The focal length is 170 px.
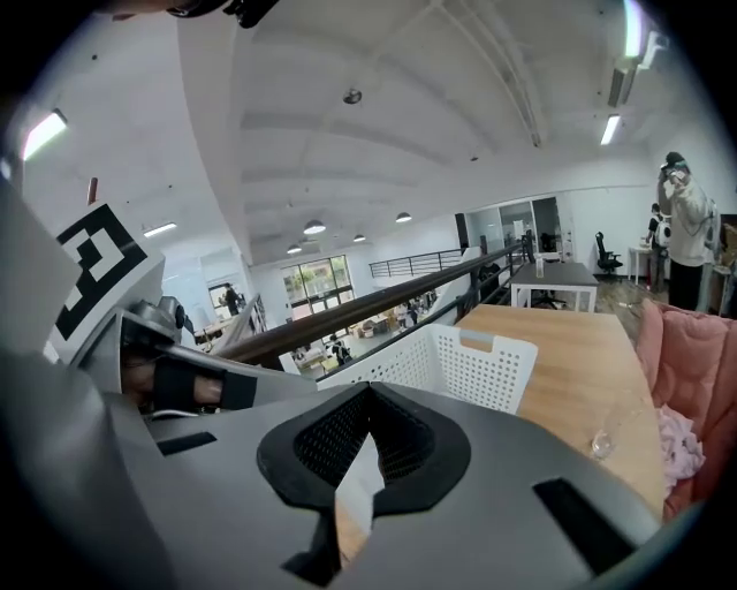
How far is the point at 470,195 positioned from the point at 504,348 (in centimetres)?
587.3

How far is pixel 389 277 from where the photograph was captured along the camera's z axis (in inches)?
276.49

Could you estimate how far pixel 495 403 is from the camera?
0.945 feet

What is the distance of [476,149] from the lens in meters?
3.022

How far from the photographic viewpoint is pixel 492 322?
739mm

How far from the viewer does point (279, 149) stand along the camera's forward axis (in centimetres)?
232.0

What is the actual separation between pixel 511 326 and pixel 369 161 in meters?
4.173

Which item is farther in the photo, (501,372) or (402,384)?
(402,384)

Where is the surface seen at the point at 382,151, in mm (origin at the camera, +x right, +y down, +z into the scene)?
(279, -3095, 3107)

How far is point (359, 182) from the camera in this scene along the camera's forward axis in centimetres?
390.3

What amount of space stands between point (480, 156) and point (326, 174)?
148.03 inches

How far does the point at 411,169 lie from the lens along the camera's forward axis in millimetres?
3841

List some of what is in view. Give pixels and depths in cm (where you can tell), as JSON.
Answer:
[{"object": "table", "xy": [576, 335]}, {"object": "basket", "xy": [468, 364], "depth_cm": 34.3}]

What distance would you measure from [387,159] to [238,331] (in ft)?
14.228

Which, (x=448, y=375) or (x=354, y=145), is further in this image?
(x=354, y=145)

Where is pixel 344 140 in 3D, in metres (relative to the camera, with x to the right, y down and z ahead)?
(-0.470, -2.925, 2.611)

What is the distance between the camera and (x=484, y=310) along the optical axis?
2.922 ft

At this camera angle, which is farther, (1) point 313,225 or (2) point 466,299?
(1) point 313,225
